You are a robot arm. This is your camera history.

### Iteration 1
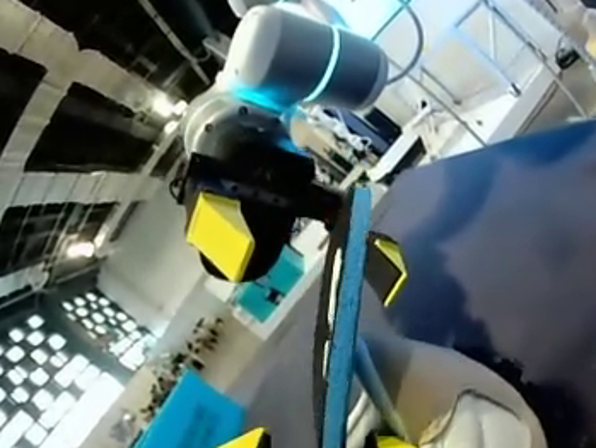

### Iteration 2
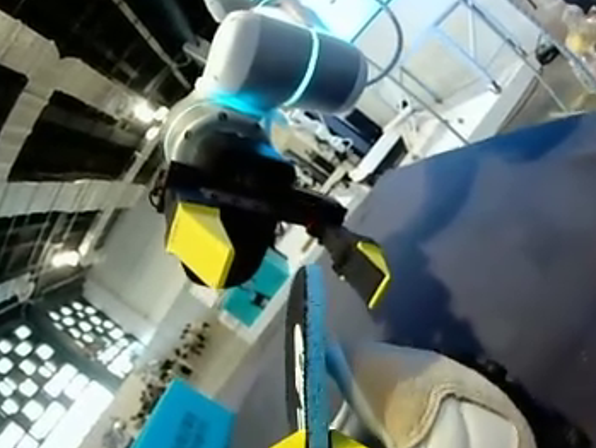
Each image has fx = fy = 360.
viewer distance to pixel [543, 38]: 2.3 meters
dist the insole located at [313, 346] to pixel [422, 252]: 0.3 meters
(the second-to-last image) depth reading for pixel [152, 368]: 6.8 meters
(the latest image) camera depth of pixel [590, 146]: 0.2 meters
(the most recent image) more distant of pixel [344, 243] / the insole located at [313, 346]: Pixel [344, 243]
